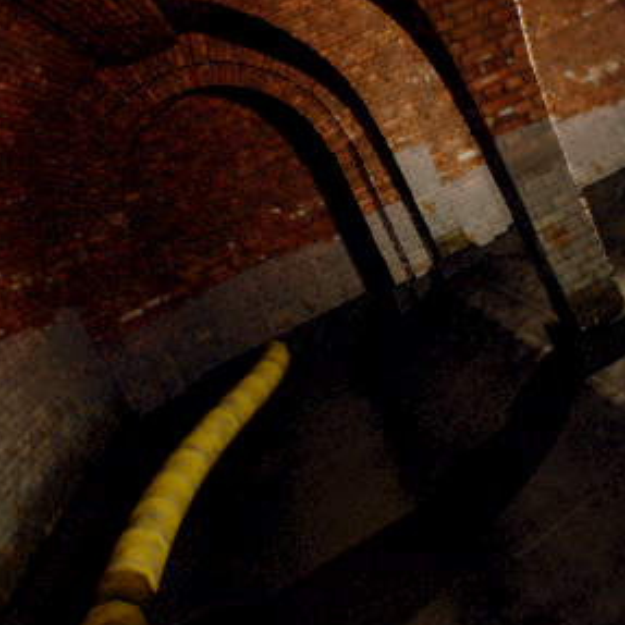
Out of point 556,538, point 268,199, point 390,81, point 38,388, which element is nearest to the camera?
point 556,538

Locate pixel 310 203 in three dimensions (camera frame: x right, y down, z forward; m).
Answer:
(0.02, -1.65, 10.15)

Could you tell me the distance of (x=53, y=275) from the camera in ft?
30.5

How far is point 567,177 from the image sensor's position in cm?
478

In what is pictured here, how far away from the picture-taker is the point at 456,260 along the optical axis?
9334 mm

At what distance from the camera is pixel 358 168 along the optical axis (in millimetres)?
9518

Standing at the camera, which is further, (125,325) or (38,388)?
(125,325)

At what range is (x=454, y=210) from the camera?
9.52m

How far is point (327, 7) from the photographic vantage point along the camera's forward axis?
799 cm

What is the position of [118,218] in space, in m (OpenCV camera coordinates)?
(-2.52, -1.35, 9.79)

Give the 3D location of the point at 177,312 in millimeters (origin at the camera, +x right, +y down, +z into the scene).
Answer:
(-1821, -105, 10391)

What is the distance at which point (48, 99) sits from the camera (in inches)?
324

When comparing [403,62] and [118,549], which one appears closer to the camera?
[118,549]

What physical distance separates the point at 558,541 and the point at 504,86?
2933mm

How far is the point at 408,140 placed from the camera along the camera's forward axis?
356 inches

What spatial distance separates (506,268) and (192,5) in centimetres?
475

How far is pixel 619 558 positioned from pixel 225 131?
787 cm

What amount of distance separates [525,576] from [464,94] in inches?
122

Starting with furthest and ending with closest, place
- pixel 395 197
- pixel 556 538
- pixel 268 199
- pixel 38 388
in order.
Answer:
pixel 268 199 → pixel 395 197 → pixel 38 388 → pixel 556 538

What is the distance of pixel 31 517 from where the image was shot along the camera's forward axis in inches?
262

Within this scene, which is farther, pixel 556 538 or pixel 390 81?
pixel 390 81

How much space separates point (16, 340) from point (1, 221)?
4.49ft

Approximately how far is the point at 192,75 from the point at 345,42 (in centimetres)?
211
